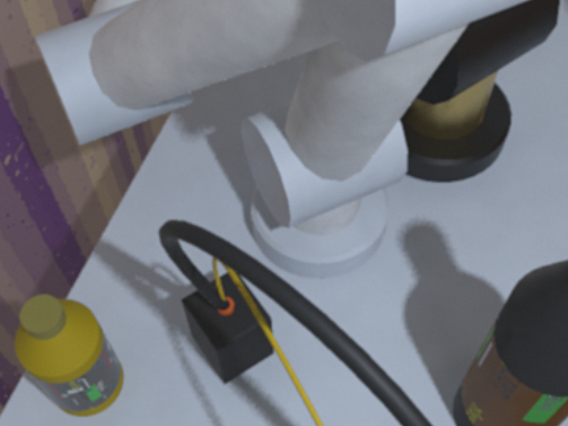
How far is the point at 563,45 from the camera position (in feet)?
2.77

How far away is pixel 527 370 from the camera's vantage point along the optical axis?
1.517 feet

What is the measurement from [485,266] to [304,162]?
226mm

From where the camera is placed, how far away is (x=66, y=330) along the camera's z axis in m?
0.54

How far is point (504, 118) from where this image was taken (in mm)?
744

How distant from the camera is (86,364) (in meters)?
0.55

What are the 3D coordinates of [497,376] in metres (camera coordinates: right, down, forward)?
(0.142, 0.109, 0.501)

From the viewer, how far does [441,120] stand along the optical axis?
2.326 ft

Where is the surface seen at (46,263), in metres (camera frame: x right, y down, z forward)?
(-0.354, 0.075, 1.107)

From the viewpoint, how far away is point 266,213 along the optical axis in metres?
0.69

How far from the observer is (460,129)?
0.72 m

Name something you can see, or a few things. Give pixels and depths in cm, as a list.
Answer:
- bottle (69, 355): 54.0 cm
